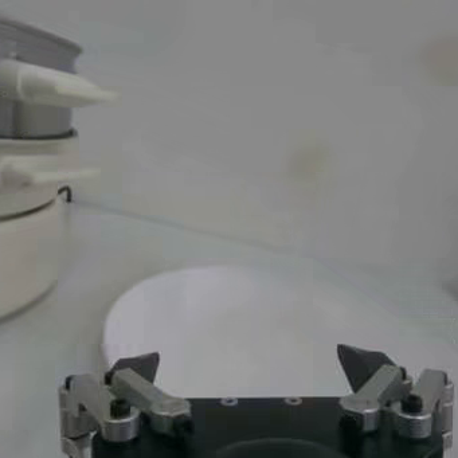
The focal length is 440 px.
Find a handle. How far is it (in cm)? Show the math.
Pixel: (28, 82)
Edges: (50, 105), (58, 70)
Size in pixels = sqrt((58 - 50)**2 + (105 - 70)**2) = 36 px
Physical size ~ 2.4 cm
Distance from the camera = focal length * physical size / size in pixels = 440 * 2.4 / 36 = 29.3 cm
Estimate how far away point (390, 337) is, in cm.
44.3
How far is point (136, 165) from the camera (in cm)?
69.0
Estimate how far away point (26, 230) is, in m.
0.349
